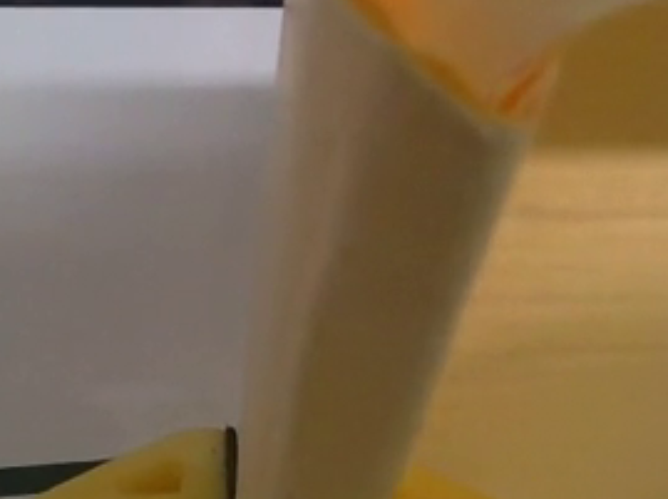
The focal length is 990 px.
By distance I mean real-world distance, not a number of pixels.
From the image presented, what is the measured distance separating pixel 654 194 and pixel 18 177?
0.345 ft

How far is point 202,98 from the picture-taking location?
0.180 m

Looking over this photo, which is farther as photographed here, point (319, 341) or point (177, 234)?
point (177, 234)

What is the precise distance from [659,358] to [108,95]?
10.7cm

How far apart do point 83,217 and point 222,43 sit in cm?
5.2

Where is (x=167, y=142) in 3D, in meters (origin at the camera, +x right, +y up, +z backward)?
(-0.030, 0.019, -0.172)

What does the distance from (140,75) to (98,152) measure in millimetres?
21

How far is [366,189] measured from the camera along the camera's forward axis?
48 millimetres

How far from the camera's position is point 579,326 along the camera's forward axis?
106mm

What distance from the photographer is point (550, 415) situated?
0.115m

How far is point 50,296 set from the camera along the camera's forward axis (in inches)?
5.84

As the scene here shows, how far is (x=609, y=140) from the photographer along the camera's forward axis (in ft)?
0.301

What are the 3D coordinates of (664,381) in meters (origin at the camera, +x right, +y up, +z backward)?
(0.036, -0.014, -0.115)

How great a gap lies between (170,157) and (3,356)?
4.7 centimetres

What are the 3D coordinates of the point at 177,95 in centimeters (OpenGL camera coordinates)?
(-2.9, 2.9, -17.9)

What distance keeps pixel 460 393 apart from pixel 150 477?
3.8 cm

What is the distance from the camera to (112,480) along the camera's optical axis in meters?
0.083

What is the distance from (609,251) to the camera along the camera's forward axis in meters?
0.101

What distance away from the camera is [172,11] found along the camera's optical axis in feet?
0.638

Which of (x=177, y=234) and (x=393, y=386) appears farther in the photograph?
(x=177, y=234)
